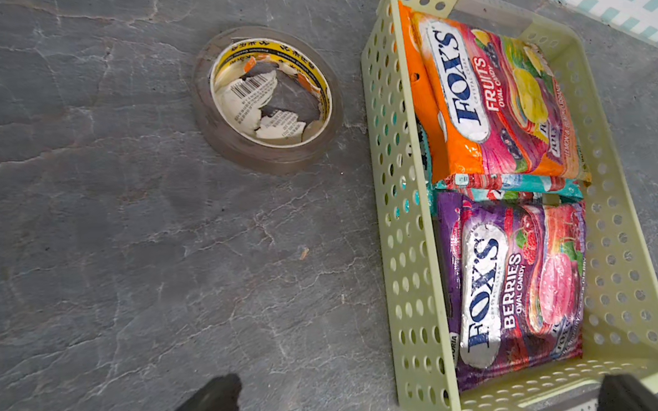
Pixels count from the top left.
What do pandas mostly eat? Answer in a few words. Mostly bamboo
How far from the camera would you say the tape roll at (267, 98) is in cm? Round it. 27
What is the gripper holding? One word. Nothing
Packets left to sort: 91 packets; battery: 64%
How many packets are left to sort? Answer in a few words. 91 packets
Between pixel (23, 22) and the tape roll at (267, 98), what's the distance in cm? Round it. 14
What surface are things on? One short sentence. They are on a dark grey, marble-like surface with pale veins.
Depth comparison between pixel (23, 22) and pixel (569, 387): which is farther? pixel (23, 22)
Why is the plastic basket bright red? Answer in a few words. It's pale green, not red.
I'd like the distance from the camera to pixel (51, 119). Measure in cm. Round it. 25
